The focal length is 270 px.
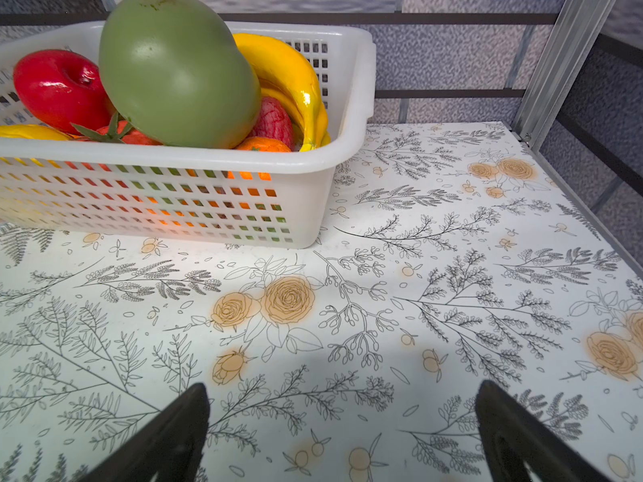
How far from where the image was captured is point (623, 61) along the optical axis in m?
0.28

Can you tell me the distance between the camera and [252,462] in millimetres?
145

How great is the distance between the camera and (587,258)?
0.704 ft

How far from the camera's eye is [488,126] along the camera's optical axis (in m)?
0.37

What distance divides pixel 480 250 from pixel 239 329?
0.21 metres

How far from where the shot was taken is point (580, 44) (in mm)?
323

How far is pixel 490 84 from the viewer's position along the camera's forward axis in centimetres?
39.3

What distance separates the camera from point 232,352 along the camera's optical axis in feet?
0.61

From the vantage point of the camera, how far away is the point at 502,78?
1.272 ft

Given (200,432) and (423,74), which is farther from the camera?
(423,74)

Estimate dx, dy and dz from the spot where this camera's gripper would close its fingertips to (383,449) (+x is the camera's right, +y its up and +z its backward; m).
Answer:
(0.027, -0.054, -0.049)

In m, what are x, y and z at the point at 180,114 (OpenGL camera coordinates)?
(-0.094, 0.079, -0.190)

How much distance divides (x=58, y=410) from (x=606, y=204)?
1.707 feet

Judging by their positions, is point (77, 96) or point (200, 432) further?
point (77, 96)

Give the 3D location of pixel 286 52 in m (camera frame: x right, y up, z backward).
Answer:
(-0.031, 0.164, -0.256)

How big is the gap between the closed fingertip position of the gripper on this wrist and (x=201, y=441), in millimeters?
50

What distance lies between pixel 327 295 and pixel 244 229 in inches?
3.26

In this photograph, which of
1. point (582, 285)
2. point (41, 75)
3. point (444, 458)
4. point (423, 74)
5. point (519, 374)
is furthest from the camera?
point (423, 74)

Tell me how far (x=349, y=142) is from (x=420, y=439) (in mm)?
158

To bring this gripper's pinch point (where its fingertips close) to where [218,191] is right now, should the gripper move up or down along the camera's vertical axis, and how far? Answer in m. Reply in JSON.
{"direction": "up", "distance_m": 0.081}

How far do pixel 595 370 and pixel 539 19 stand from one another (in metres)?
0.41

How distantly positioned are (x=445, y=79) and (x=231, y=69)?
335 millimetres

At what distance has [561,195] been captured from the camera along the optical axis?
0.27 metres

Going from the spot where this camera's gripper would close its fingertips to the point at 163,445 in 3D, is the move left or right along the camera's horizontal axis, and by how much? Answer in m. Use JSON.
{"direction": "left", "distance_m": 0.051}

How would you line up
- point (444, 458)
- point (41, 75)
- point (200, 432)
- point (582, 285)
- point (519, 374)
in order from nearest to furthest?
point (200, 432) → point (444, 458) → point (519, 374) → point (582, 285) → point (41, 75)

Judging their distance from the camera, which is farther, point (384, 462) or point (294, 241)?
point (294, 241)

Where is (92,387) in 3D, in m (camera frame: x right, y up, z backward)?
(-0.141, -0.085, -0.177)
